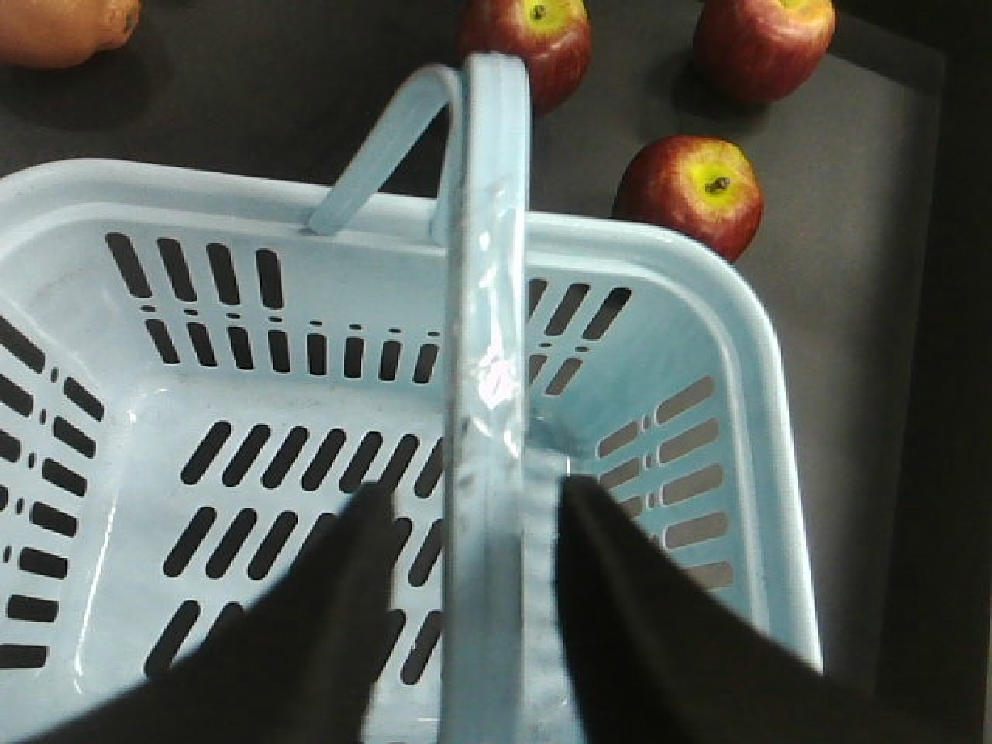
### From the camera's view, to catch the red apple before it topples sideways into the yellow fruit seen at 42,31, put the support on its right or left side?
Left.

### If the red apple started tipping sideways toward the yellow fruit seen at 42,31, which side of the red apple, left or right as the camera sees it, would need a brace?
Left.

